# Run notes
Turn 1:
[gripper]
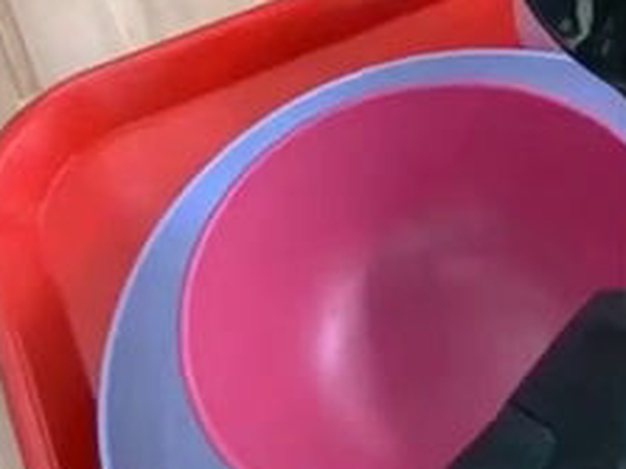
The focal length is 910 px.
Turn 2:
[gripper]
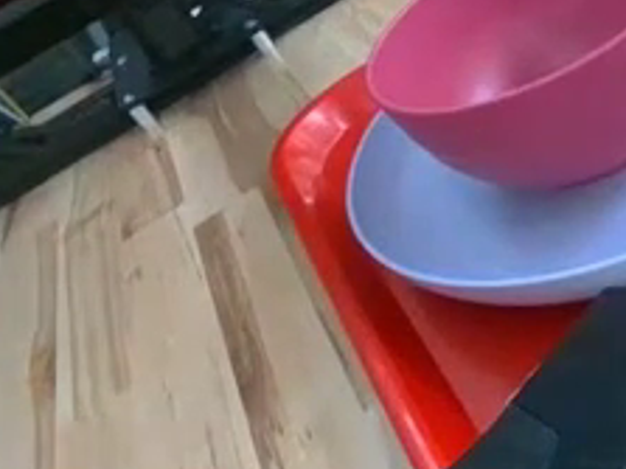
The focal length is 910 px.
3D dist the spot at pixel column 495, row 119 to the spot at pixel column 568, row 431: 0.258 metres
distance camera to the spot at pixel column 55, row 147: 0.766 metres
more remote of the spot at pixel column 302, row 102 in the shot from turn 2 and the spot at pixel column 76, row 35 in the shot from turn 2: The spot at pixel column 76, row 35 in the shot from turn 2
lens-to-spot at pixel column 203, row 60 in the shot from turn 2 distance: 0.749 metres
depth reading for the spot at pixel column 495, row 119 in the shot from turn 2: 0.315 metres
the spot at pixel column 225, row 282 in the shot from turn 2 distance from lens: 0.503 metres
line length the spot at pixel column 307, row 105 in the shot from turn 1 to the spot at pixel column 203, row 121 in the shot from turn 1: 0.069 metres
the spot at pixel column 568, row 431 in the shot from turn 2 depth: 0.067 metres
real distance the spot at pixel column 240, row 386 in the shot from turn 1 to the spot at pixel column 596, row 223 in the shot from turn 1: 0.121 metres
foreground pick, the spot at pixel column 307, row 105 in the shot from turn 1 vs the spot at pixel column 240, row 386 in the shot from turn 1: The spot at pixel column 240, row 386 in the shot from turn 1
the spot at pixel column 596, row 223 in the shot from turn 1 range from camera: 0.289 metres
